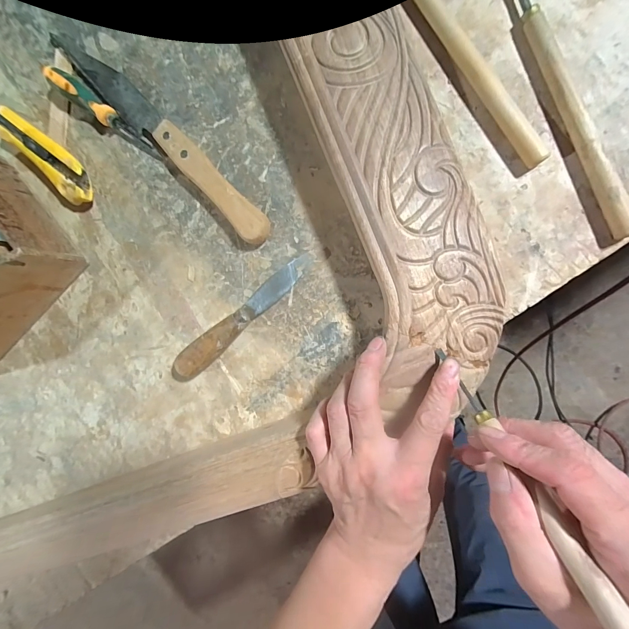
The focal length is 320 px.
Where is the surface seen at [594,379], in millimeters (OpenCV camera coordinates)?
(908, 211, 1040)

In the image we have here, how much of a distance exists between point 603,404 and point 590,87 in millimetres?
1158

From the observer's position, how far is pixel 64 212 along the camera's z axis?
339mm

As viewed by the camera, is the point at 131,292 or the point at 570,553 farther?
the point at 131,292

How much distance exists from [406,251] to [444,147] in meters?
0.091

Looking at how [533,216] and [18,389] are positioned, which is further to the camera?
[18,389]

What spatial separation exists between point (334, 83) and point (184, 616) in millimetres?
1862

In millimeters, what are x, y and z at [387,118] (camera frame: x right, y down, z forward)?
(56, -150, 246)

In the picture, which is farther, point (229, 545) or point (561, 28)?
point (229, 545)

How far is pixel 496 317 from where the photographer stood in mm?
254

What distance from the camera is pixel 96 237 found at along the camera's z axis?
13.15 inches

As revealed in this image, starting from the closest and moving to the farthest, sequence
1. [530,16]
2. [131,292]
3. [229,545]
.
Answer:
[530,16], [131,292], [229,545]

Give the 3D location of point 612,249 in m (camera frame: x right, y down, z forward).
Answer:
(0.237, -0.051, 0.255)

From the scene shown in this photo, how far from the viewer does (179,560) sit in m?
1.324

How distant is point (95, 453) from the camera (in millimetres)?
347

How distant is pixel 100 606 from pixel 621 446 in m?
2.200

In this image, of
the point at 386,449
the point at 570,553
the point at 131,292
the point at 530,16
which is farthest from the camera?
the point at 131,292

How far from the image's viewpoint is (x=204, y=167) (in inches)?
11.53

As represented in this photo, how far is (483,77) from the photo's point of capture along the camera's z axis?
254mm

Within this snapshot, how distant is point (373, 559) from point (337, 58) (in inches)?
14.76

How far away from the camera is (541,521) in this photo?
0.171m

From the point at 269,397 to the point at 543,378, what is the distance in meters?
1.118

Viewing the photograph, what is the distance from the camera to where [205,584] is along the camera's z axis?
1333mm
